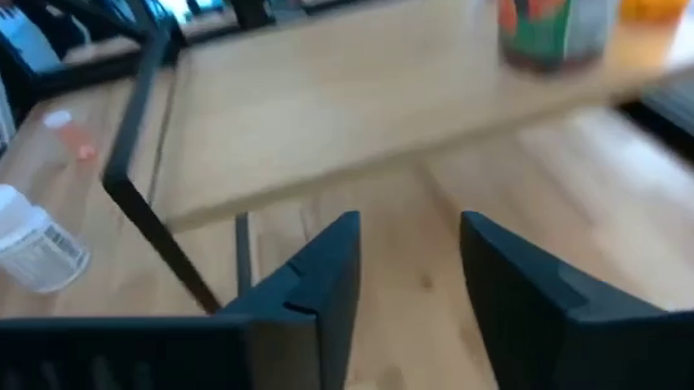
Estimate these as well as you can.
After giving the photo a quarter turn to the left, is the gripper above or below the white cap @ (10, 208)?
Above
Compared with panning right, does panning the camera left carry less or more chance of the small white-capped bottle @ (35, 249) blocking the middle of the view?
More
